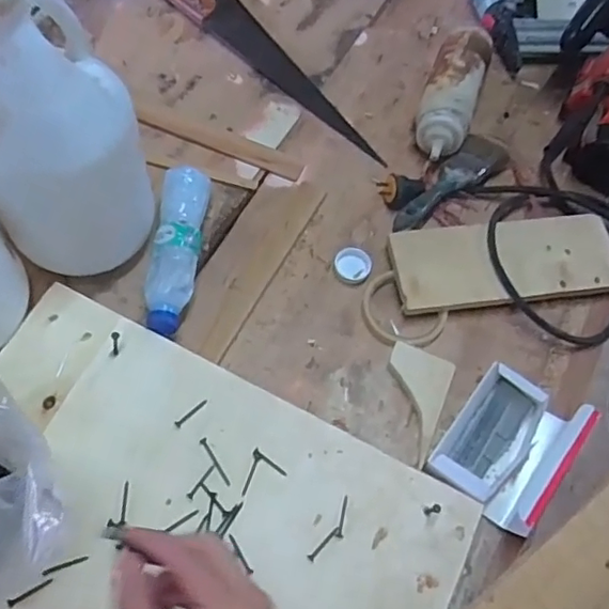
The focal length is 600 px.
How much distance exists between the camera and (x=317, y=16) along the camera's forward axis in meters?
0.845

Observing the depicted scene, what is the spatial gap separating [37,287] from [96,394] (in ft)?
0.483

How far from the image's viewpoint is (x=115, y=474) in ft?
1.782

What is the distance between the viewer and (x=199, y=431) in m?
0.564

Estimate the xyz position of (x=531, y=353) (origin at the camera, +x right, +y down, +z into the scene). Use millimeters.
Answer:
(247, 53, 658)

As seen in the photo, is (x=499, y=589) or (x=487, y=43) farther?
(x=487, y=43)

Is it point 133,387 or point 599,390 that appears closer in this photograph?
point 133,387

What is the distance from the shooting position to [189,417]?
0.568m

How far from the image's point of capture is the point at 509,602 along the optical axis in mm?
501

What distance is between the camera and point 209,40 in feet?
2.676

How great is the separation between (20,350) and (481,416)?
458mm

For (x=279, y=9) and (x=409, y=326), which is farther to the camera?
(x=279, y=9)

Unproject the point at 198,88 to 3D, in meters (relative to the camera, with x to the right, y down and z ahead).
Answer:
(-0.137, -0.278, 0.776)

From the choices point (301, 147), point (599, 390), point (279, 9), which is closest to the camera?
point (599, 390)

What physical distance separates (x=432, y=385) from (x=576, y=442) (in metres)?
0.140

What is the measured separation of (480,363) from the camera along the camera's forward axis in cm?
64.7

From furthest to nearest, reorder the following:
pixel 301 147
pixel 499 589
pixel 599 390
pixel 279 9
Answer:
pixel 279 9, pixel 301 147, pixel 599 390, pixel 499 589

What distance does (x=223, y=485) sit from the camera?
1.791 feet

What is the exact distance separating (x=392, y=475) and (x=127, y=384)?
26.5 centimetres

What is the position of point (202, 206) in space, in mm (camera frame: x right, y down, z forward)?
(-111, -107, 660)

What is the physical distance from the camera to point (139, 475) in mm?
545

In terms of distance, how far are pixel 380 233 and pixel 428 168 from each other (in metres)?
0.112

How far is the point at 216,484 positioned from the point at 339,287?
250 millimetres
